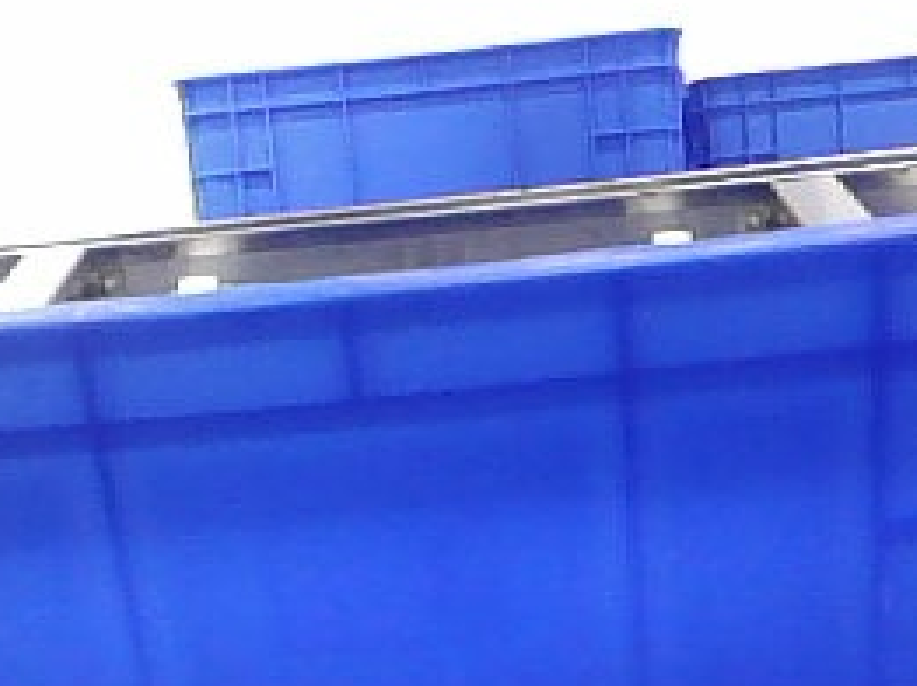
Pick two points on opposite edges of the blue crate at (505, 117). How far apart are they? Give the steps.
Actual size ~ 42.9 cm
Edge pixels: (189, 151), (680, 99)
Size in pixels = sqrt((680 - 189)**2 + (151 - 99)**2) = 494 px
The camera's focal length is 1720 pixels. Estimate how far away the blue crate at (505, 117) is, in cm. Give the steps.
Distance = focal length * actual size / size in pixels = 1720 * 42.9 / 494 = 149.4 cm
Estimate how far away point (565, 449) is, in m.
0.45
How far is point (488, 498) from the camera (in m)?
0.46
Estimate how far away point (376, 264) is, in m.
1.14
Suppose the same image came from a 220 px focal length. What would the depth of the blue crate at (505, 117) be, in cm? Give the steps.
Distance = focal length * actual size / size in pixels = 220 * 42.9 / 494 = 19.1 cm
